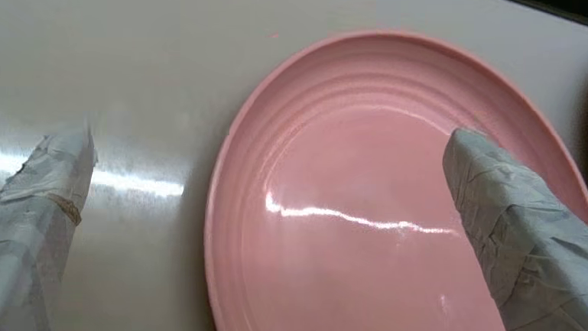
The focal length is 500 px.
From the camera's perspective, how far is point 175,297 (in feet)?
0.647

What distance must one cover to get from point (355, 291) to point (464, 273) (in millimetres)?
64

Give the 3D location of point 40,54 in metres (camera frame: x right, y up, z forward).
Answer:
(-0.106, 0.047, 0.196)

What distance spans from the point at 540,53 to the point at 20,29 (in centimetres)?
30.3

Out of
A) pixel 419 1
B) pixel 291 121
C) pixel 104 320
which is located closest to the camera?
pixel 104 320

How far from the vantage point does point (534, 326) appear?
0.096 m

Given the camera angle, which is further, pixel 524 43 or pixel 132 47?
pixel 524 43

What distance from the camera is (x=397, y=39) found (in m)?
0.247

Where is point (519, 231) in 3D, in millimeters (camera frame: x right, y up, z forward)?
(44, -13, 104)

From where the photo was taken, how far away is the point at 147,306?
191 millimetres

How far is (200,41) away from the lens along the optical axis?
0.759ft

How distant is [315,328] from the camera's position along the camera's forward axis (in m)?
0.220

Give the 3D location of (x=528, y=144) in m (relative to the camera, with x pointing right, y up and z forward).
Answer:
(0.122, 0.011, 0.280)

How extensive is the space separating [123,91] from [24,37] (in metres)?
0.046

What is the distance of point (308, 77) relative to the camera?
9.09 inches

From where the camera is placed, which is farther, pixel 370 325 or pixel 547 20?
pixel 547 20

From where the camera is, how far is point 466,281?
26.2 centimetres

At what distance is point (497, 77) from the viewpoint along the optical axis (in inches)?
10.56

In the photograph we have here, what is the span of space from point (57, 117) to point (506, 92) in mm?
222

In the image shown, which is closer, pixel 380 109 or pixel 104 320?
pixel 104 320

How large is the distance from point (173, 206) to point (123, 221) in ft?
0.071

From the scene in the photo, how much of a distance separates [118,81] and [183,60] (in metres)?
0.032

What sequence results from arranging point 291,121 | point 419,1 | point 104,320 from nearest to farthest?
point 104,320 < point 291,121 < point 419,1
